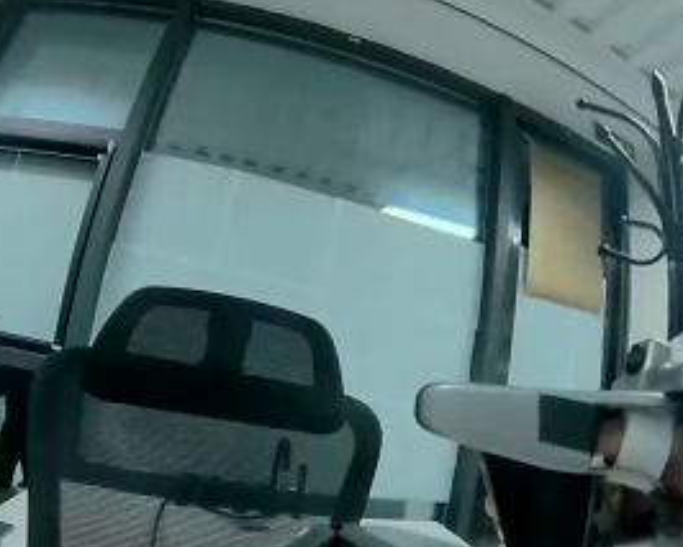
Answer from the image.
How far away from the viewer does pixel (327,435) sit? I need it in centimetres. 51.5 cm
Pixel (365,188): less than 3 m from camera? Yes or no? yes
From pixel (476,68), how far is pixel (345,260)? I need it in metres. 1.188 m
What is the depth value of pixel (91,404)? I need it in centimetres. 43.8 cm
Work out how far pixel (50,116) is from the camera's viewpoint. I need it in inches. 54.8 in
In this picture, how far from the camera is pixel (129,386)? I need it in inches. 18.0 in
